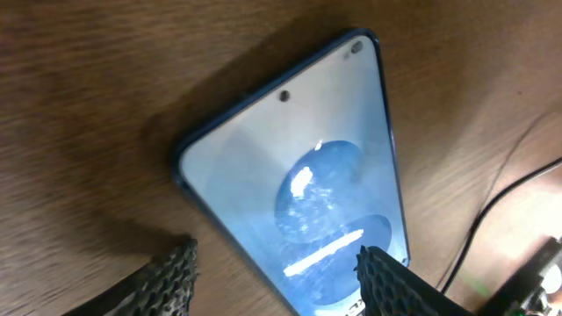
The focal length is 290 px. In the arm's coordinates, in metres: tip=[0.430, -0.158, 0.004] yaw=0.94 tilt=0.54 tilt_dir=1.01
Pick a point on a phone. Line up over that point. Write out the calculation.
Phone: pixel (285, 168)
Going straight down, the gripper lands at: (260, 236)
Gap right in the picture ≈ 0.009 m
Gap up in the picture ≈ 0.026 m
Picture right, in the arm's axes = (cos(yaw), sin(yaw)) = (cos(0.94), sin(0.94)) = (0.590, 0.808)
Picture up, in the arm's axes = (-sin(yaw), cos(yaw)) = (-0.808, 0.590)
Move = gap right × picture right + gap up × picture up = 0.009 × (0.590, 0.808) + 0.026 × (-0.808, 0.590) = (-0.016, 0.023) m
New position = tip + move = (0.430, -0.158) + (-0.016, 0.023) = (0.414, -0.135) m
Length of the move = √((-0.016)² + 0.023²) = 0.028 m
Lined up before moving (within 0.02 m)? 0.028 ≥ 0.02, so no
